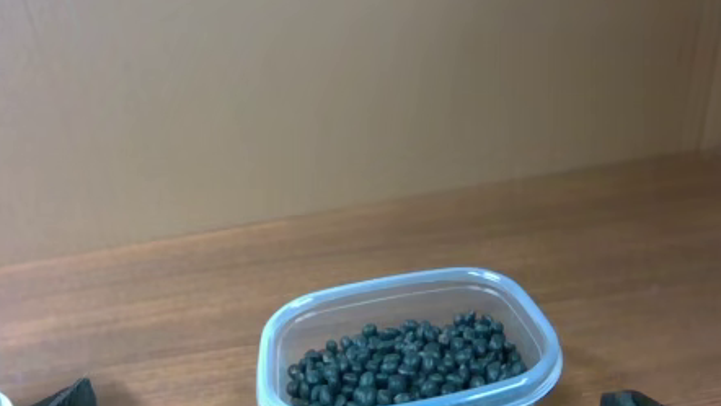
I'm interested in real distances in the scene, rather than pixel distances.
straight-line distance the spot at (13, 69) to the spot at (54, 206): 15cm
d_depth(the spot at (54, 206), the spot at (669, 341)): 23cm
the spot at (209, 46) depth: 55cm
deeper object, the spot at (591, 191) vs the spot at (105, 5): the spot at (591, 191)
